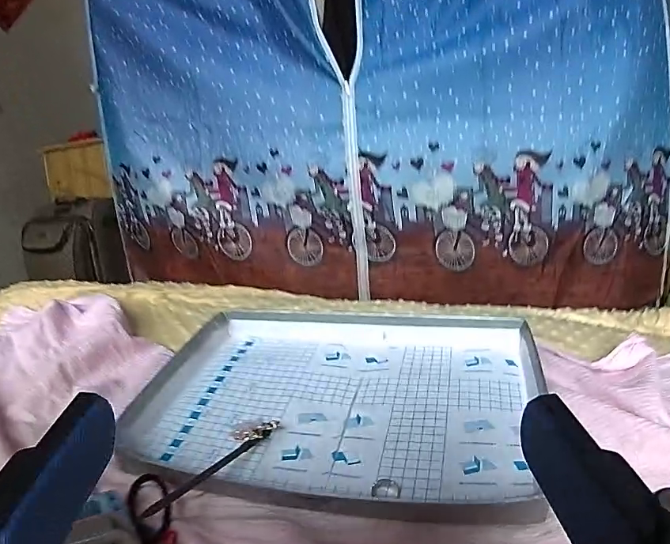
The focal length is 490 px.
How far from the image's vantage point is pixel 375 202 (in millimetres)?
1105

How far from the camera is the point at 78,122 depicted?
244.4cm

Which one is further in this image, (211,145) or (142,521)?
(211,145)

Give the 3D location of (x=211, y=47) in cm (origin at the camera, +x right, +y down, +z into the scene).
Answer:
(-30.6, -56.2, 109.8)

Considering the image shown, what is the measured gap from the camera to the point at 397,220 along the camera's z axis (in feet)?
3.624

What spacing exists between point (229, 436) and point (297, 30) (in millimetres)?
940

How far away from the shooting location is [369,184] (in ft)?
3.585

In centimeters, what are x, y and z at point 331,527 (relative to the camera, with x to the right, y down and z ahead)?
(-0.2, 17.6, 30.3)

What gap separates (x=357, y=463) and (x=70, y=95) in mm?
2782

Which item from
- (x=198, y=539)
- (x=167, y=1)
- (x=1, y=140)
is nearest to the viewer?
(x=198, y=539)

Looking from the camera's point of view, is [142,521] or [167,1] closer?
[142,521]

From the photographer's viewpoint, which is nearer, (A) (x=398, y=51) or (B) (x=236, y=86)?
(A) (x=398, y=51)

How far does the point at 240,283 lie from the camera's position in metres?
1.288

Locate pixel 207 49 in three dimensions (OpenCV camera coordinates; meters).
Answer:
(-0.317, -0.558, 1.102)

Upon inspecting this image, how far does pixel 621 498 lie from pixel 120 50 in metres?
1.441

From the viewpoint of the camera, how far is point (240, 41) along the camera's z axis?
1.074 metres

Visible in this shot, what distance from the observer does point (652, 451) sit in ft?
0.959

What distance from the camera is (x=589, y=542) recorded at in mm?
70

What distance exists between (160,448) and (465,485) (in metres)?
0.259

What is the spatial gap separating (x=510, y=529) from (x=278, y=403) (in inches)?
9.54

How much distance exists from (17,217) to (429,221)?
6.989 ft

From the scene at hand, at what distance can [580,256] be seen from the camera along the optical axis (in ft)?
3.385

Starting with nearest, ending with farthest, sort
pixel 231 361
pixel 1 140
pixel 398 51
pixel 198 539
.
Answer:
pixel 198 539
pixel 231 361
pixel 398 51
pixel 1 140
